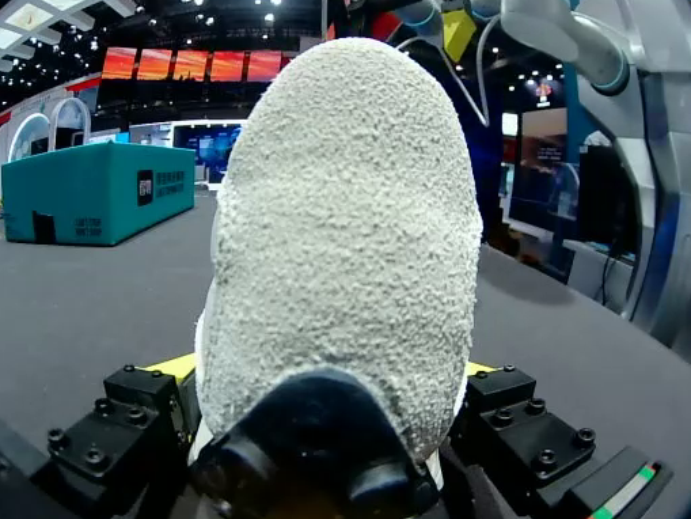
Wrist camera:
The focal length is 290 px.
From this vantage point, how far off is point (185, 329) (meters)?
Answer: Approximately 0.163 m.
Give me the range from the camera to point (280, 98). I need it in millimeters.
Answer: Approximately 60 mm.
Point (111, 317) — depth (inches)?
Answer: Approximately 6.0 in.
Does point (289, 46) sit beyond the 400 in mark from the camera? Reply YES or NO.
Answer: NO.
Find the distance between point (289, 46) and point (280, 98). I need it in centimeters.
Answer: Approximately 636.4 cm.
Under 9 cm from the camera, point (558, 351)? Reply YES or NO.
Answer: NO.
